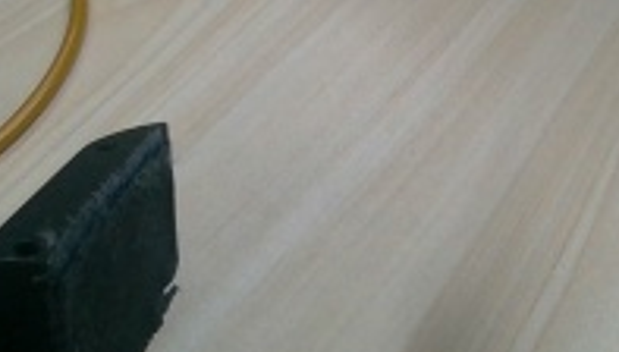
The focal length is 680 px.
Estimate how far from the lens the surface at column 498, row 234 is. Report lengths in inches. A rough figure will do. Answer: I'd estimate 7 in.
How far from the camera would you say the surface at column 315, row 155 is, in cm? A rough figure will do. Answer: Roughly 20 cm.
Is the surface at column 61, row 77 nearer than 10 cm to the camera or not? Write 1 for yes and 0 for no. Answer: 0
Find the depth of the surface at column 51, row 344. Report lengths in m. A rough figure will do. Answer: I'd say 0.07 m.
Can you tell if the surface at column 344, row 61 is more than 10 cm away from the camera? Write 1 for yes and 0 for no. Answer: 1
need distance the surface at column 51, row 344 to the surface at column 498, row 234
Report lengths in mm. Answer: Somewhere around 140 mm.
